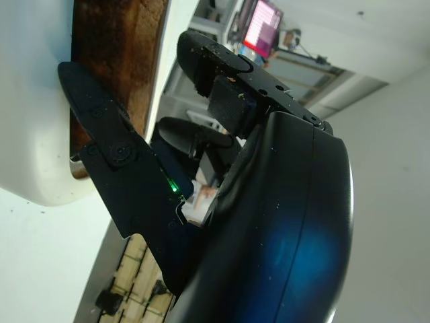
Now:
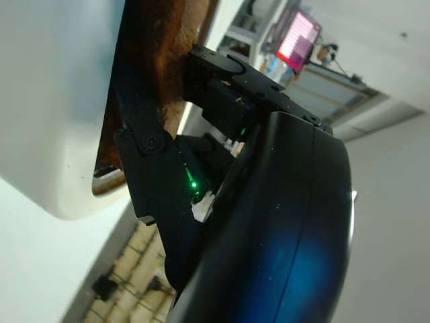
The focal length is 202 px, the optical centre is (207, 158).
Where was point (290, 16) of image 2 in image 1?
[252, 4]
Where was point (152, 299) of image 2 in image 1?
[158, 304]
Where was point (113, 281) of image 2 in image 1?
[116, 294]
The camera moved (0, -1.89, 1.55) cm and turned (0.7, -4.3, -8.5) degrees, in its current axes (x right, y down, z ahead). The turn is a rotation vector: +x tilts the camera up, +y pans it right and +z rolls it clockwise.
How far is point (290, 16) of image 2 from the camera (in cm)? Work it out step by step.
In image 1: (252, 4)
Lens distortion: small
Without the rotation = (252, 4) rotated by (-0.7, 4.3, 8.5) degrees = (290, 14)
Shift in y = 14 - 16 = -2 px, too small to triangulate
Depth by eye ~ 146.3 cm
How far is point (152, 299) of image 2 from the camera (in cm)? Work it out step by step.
In image 1: (158, 304)
Lens distortion: small
Without the rotation = (158, 304) rotated by (-0.7, 4.3, 8.5) degrees = (153, 297)
Shift in y = 297 - 299 = -2 px, too small to triangulate
Depth by eye ~ 312.9 cm
